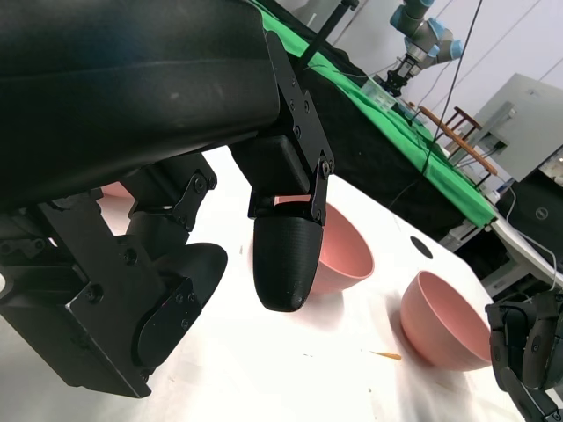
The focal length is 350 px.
estimated depth of pixel (529, 210): 1.44 metres.
pixel (471, 12) camera depth: 1.91 metres.
lens-to-pixel (540, 243) distance: 1.37 metres.
depth of pixel (414, 331): 0.36 metres.
